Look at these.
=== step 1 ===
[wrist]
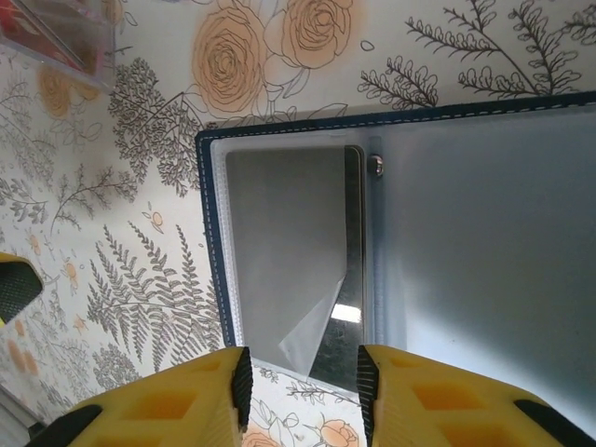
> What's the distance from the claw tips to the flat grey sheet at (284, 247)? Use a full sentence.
Right now, the flat grey sheet at (284, 247) is 2 inches from the gripper tips.
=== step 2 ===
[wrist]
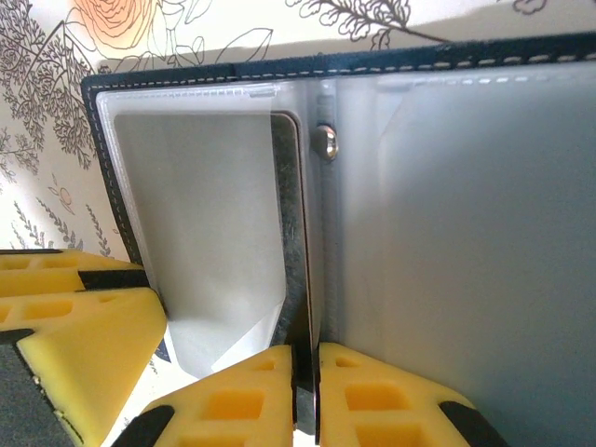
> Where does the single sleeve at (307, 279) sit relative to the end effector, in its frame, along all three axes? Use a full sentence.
From the current fingertip position, the single sleeve at (307, 279) is reached by moving 0 inches right, 1 inch up and 0 inches back.
